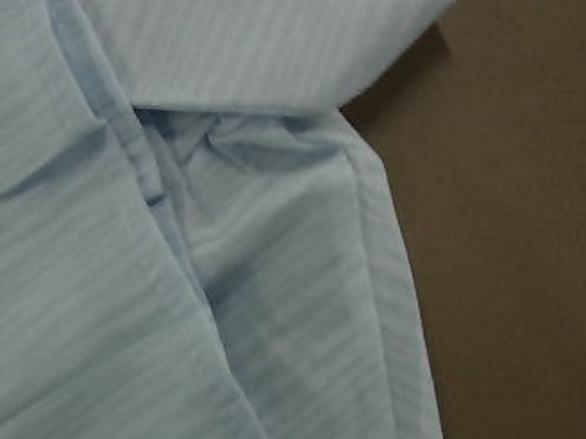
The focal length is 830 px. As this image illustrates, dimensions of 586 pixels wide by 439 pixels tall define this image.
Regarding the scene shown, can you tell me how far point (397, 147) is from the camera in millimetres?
202

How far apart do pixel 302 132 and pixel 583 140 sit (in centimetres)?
6.4

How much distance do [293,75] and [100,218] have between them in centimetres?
5.8

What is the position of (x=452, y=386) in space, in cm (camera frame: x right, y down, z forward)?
(3.5, 3.7, 18.9)

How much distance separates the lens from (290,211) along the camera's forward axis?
19.6 cm

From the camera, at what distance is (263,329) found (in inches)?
7.52

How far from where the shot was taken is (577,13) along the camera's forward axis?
0.206 meters

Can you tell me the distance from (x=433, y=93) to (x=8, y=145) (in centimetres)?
10.6

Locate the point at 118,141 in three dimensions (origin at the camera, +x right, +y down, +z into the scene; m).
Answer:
(-0.043, -0.019, 0.201)

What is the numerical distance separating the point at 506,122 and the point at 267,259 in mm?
65

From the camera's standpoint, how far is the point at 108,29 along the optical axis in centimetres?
20.6

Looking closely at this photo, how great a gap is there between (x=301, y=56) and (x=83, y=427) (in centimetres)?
10.1

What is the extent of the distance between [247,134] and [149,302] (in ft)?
0.154

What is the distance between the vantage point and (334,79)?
19.6 cm

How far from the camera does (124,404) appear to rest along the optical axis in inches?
7.42

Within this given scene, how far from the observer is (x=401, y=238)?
0.644 feet

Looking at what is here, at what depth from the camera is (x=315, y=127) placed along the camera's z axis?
0.199 m

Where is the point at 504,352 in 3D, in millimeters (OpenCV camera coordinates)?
(47, 30, 190)
